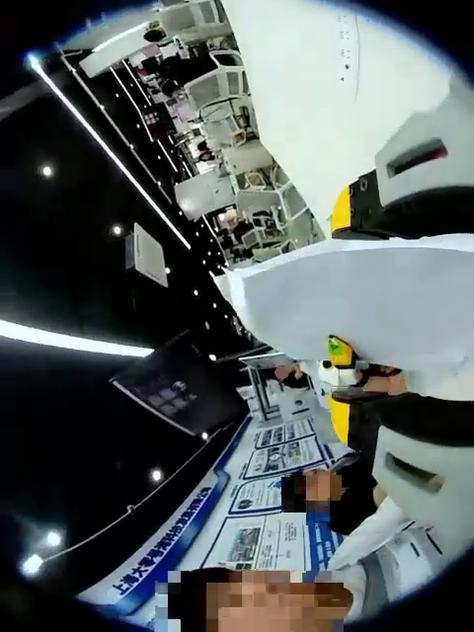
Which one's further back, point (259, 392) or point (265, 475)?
point (259, 392)
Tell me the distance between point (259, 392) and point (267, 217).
4.07 m
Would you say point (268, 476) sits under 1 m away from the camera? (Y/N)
N
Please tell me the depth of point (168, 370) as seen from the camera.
0.71 m
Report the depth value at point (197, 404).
0.86 m
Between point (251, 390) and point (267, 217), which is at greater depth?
point (251, 390)
